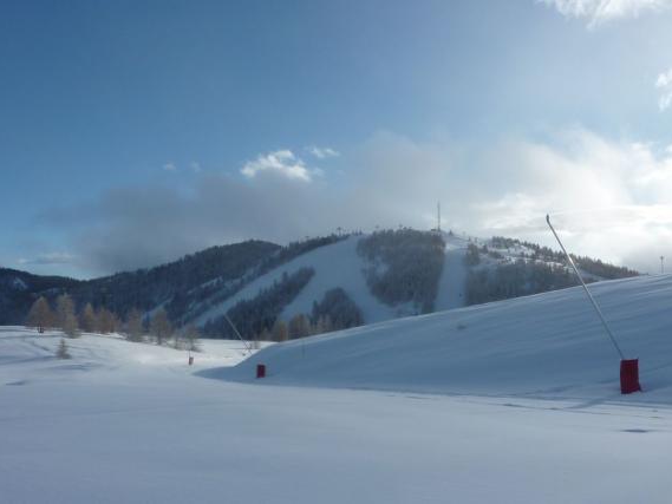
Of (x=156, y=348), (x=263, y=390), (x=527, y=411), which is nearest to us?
(x=527, y=411)

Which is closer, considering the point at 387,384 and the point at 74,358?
the point at 387,384

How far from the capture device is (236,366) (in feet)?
127

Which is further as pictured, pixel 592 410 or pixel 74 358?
pixel 74 358

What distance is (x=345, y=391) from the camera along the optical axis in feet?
63.0

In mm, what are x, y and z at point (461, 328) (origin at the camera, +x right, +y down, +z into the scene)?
(6343, 3876, 28548)

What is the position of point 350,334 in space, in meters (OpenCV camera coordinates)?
(0.92, 5.33, 36.62)

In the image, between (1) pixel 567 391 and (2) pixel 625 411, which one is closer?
(2) pixel 625 411

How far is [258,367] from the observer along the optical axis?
3276cm

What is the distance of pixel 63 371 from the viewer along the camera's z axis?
45.4 metres

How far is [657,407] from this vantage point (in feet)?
40.8

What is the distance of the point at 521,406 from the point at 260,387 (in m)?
10.7

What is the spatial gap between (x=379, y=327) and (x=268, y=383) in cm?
998

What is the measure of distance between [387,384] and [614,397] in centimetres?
1008

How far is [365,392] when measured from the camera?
18748 mm

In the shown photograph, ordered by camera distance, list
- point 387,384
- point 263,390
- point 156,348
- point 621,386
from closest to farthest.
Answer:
point 621,386
point 263,390
point 387,384
point 156,348

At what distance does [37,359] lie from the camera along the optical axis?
178 ft

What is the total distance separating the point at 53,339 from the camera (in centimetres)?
6708

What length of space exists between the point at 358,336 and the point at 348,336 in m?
1.06

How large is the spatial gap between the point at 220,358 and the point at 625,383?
206 feet

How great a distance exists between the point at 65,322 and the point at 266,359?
44729 mm

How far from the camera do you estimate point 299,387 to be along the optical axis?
894 inches

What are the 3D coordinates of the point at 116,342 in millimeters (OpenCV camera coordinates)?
(-25931, 10723, 67709)
